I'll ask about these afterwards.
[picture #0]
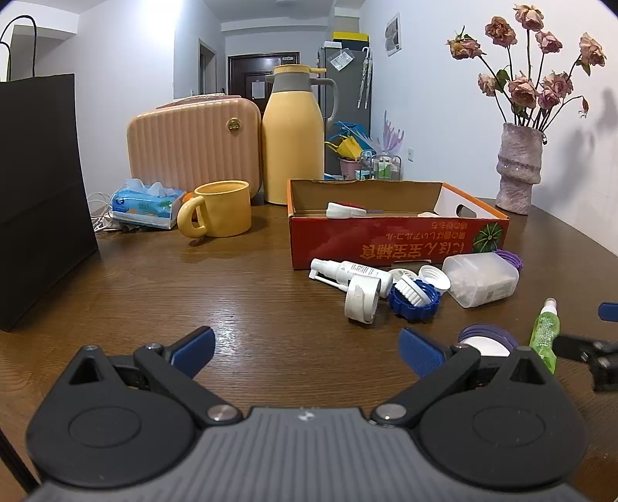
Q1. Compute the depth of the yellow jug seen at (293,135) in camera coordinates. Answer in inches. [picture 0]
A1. It's about 21.9 in away.

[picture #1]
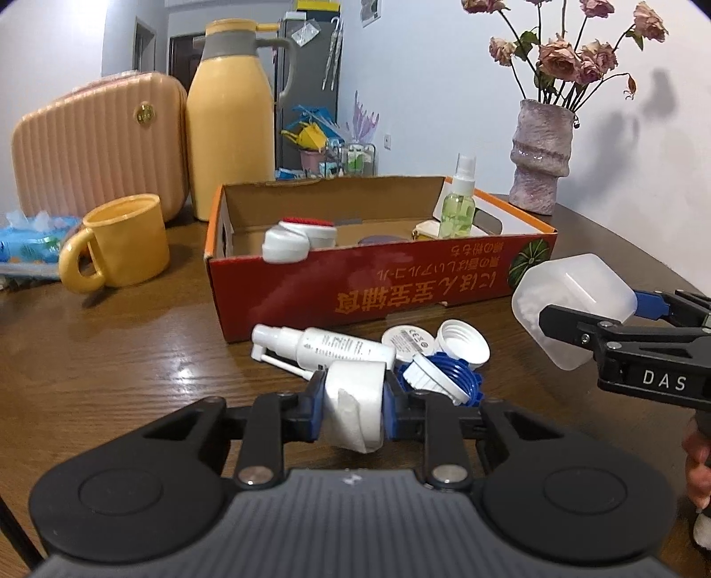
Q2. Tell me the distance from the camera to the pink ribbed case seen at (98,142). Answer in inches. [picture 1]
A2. Its depth is about 12.7 in.

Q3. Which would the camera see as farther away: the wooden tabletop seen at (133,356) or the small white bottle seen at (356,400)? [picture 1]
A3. I'd go with the wooden tabletop.

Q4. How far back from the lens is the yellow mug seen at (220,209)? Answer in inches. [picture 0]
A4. Approximately 17.3 in.

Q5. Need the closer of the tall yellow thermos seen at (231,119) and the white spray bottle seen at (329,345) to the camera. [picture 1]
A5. The white spray bottle is the nearer one.

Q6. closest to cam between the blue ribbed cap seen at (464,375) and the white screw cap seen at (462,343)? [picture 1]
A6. The blue ribbed cap is nearer.

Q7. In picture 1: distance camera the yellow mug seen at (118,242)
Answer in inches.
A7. About 10.6 in.

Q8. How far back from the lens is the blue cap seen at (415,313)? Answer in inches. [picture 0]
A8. Somewhere near 10.3 in.

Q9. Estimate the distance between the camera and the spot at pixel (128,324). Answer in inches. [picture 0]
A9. It's 10.3 in away.

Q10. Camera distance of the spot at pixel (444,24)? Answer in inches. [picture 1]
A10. 41.0 in, roughly.

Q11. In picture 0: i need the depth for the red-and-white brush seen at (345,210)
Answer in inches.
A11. The depth is 11.4 in.

